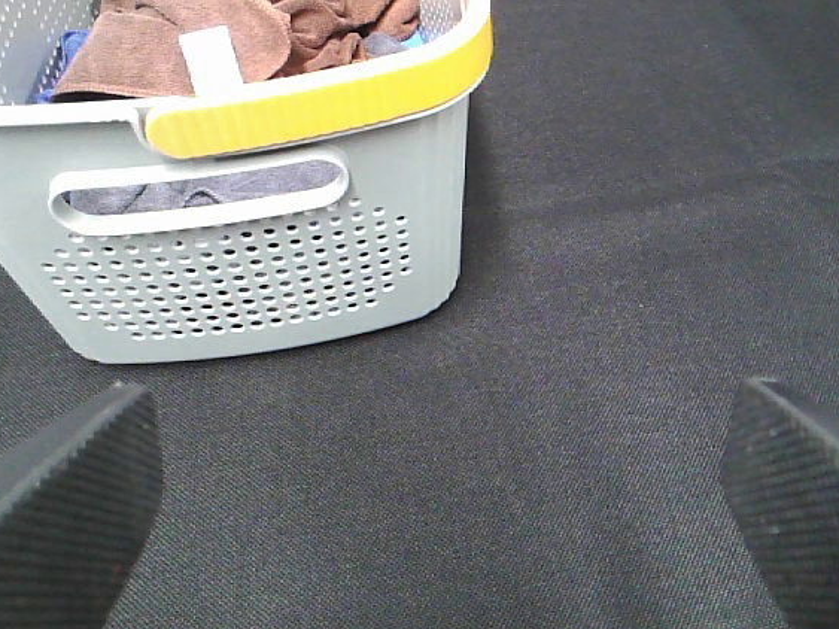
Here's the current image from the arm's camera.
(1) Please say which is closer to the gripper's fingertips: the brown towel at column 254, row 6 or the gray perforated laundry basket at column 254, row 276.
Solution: The gray perforated laundry basket
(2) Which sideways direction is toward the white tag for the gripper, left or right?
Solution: Left
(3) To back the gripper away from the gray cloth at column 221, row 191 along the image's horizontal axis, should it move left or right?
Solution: Right
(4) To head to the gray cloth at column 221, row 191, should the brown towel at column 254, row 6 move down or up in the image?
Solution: Down
